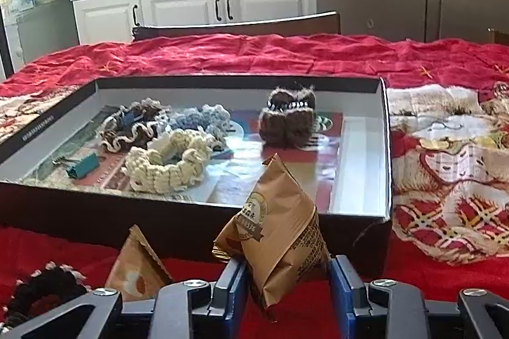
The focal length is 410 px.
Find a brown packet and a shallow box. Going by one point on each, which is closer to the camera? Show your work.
Brown packet: pixel (276, 232), depth ~ 13.1 cm
Shallow box: pixel (17, 184), depth ~ 23.4 cm
Comparison: 13.1 < 23.4
Answer: brown packet
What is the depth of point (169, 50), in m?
0.63
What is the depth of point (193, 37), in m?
0.67
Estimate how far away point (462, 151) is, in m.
0.31
